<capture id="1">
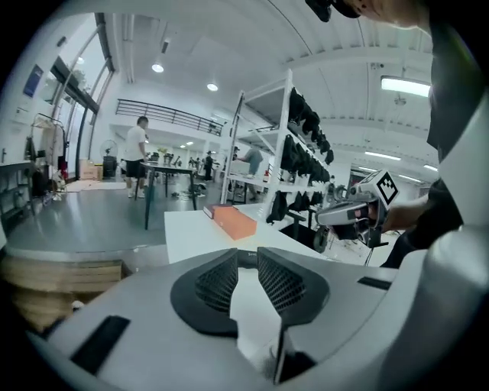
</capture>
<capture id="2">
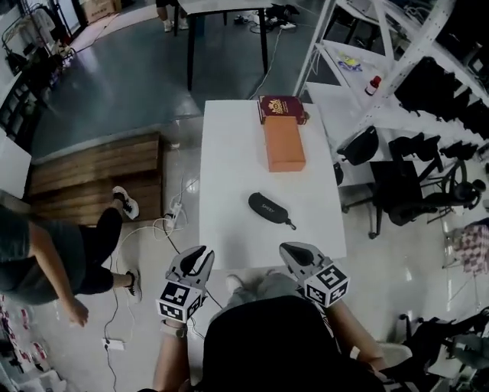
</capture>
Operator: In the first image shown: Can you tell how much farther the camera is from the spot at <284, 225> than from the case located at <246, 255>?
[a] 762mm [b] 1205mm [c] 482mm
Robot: a
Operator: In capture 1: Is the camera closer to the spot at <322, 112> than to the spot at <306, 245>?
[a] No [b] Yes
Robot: a
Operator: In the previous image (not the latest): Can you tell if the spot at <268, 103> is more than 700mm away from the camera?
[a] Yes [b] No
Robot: a
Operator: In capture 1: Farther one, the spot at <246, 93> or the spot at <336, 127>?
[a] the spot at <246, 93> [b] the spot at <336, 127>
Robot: b
